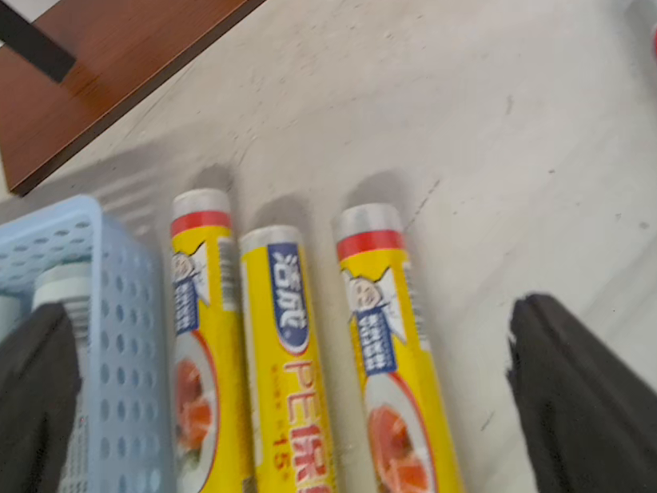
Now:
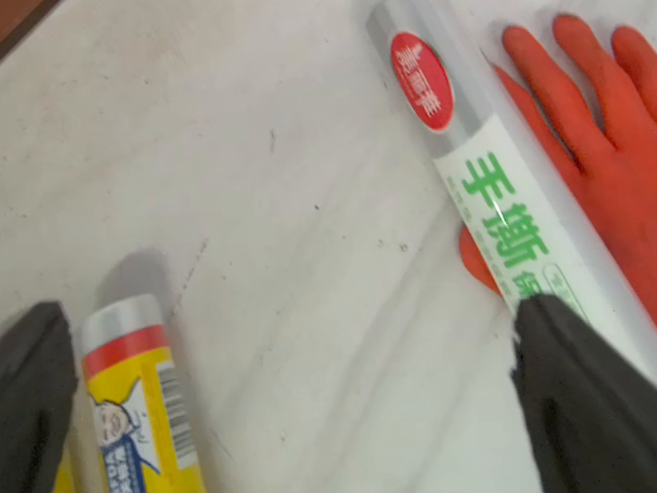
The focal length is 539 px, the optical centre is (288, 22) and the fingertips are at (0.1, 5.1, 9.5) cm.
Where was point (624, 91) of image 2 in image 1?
out of view
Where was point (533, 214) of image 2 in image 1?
out of view
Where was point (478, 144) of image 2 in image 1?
out of view
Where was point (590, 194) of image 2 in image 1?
out of view
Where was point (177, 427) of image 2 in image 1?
[416, 316]
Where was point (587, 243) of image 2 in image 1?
out of view
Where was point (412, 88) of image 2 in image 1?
out of view
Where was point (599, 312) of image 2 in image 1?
out of view
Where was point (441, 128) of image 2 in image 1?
out of view
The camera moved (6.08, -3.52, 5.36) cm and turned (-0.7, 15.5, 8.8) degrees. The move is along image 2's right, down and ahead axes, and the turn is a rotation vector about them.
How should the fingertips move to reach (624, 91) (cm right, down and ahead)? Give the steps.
Same point in image 1: out of view, so can't triangulate
Depth ≈ 27.5 cm
Right of the camera ≈ 17.2 cm
Down from the camera ≈ 3.3 cm
Offset = (right, down, depth) − fingertips = (17.2, 3.3, 27.5) − (0.1, 5.1, 9.5) = (17.1, -1.8, 18.0) cm
If I closed now, would that point be between the fingertips? no
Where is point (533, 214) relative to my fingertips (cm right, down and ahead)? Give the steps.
Same point in image 1: out of view, so can't triangulate
Depth ≈ 22.9 cm
Right of the camera ≈ 10.4 cm
Down from the camera ≈ 7.6 cm
Offset = (right, down, depth) − fingertips = (10.4, 7.6, 22.9) − (0.1, 5.1, 9.5) = (10.3, 2.5, 13.4) cm
If I closed now, would that point be between the fingertips? no
